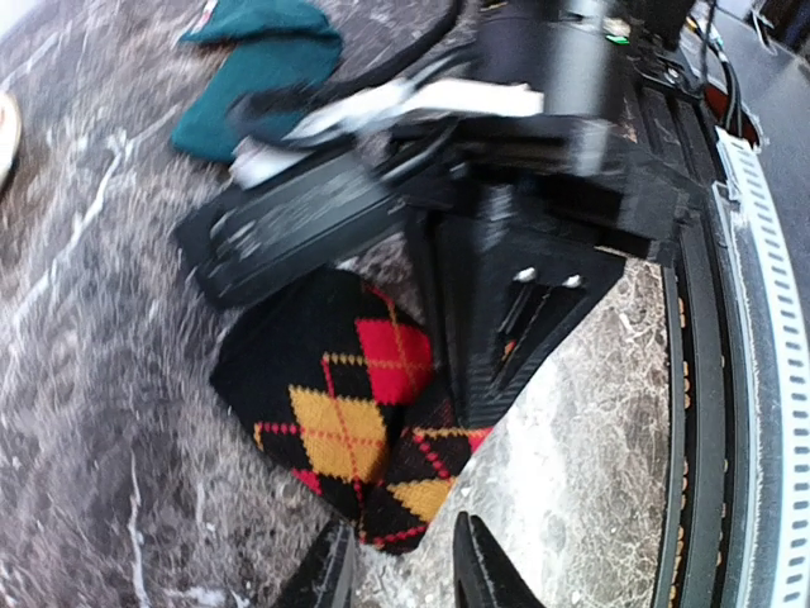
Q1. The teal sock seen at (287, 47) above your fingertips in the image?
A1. Yes

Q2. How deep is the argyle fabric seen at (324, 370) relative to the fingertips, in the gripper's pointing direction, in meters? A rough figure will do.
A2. 0.08 meters

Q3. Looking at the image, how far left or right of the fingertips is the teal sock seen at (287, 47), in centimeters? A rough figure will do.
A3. Left: 8 centimeters

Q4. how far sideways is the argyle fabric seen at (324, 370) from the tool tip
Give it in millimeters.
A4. Left: 29 millimeters

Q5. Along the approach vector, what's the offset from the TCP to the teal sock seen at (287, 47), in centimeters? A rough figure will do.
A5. 25 centimeters

